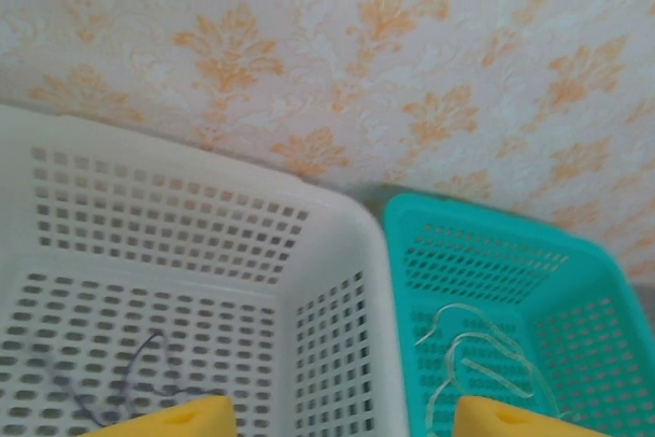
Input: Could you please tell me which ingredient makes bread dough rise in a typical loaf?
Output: Yeast, usually.
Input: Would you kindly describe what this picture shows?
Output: A white plastic basket and a teal one sit side by side against a floral-patterned surface, each holding some thin, string-like pieces, with yellow gripper tips at the bottom edge.
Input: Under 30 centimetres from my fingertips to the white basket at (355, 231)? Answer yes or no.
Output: yes
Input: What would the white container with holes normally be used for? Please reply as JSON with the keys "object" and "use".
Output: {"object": "white plastic basket", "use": "storing or carrying small items"}
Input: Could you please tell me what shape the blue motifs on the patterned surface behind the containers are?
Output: They're orange, not blue, and leafy or floral.
